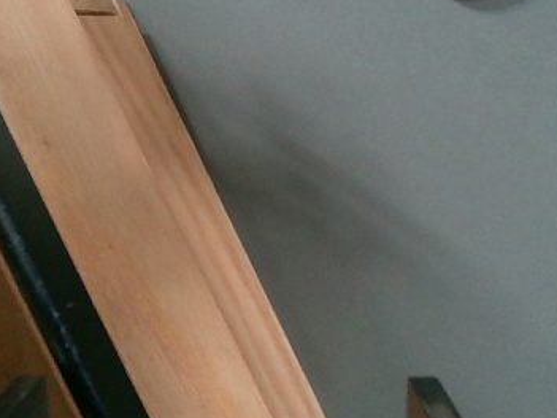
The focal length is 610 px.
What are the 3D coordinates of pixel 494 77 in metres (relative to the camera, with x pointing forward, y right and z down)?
(0.349, 0.123, -0.076)

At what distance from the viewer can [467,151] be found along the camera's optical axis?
365 millimetres

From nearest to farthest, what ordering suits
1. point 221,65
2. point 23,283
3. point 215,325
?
point 23,283
point 215,325
point 221,65

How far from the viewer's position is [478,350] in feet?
1.295

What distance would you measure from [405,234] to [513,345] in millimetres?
94

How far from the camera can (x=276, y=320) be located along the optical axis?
1.414 ft

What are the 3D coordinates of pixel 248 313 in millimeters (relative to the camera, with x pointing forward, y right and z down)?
(402, -20, 68)

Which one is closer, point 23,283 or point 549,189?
point 23,283

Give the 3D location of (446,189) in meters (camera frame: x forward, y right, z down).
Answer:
(0.375, 0.102, -0.012)

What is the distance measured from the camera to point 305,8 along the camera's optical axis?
0.375 metres

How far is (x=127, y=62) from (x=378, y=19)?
15.8 centimetres

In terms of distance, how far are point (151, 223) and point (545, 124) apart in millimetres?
235

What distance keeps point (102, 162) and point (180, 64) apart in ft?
0.698

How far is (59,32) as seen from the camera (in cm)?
22.1

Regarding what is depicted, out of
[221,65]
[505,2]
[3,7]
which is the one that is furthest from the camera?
[221,65]

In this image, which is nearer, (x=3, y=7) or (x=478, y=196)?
(x=3, y=7)

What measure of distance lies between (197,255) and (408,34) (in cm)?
18.2

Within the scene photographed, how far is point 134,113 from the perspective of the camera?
0.367 meters

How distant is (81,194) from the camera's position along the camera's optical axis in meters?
0.202

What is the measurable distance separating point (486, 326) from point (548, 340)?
0.036 m

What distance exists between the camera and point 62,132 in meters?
0.204

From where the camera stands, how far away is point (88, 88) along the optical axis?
0.225 metres

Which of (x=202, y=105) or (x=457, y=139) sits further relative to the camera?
(x=202, y=105)
